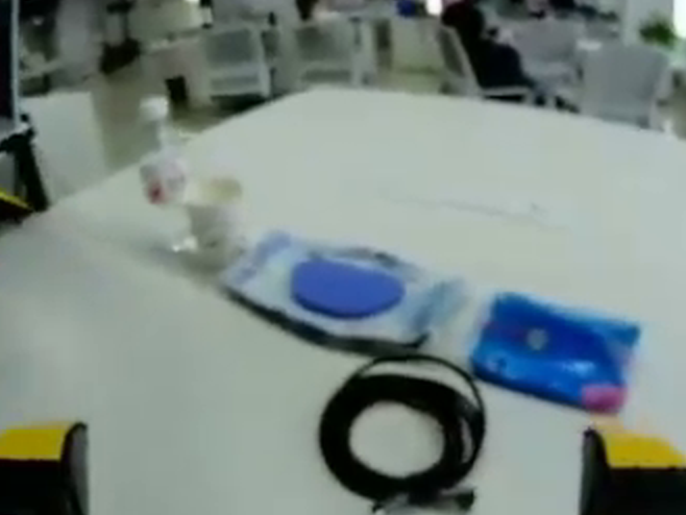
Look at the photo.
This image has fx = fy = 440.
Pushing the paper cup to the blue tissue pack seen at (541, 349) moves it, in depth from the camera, closer
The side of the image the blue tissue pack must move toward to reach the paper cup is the left.
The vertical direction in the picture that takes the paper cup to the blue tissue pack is down.
